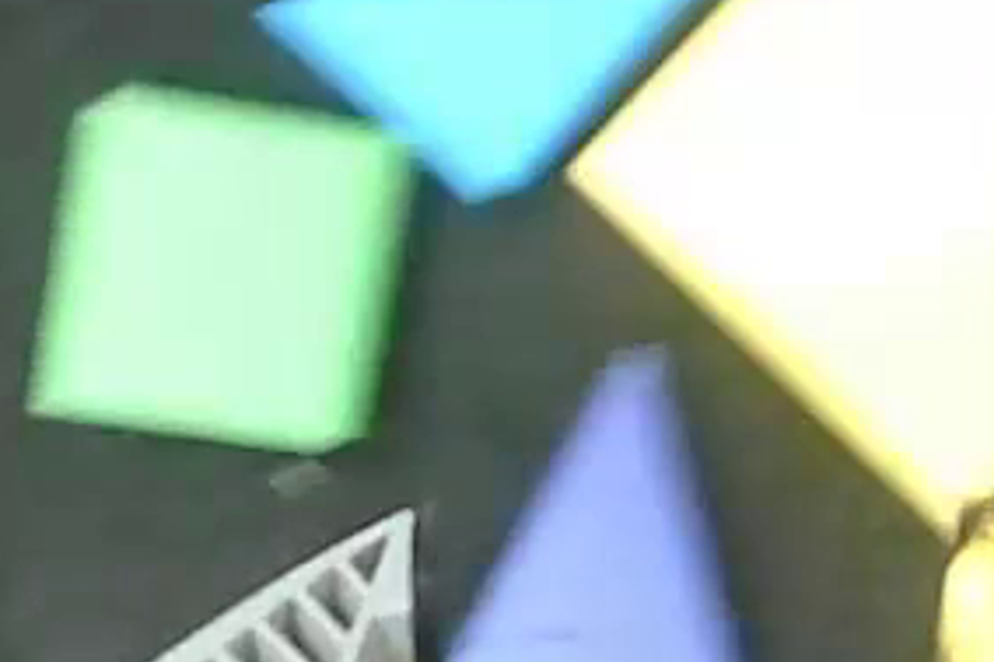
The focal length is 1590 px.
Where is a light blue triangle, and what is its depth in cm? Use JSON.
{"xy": [484, 68], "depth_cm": 17.8}
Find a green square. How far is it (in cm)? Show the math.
Position in the image: (225, 236)
Opposite edges: (196, 436), (249, 104)
Span in the image = √((249 − 196)² + (436 − 104)²) = 336 px
Physical span ≈ 3.7 cm
Depth = focal length × physical span / span in the image = 1590 × 3.7 / 336 = 17.5 cm
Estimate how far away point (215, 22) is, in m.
0.183
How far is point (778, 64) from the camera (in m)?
0.179
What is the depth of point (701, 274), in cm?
18.0
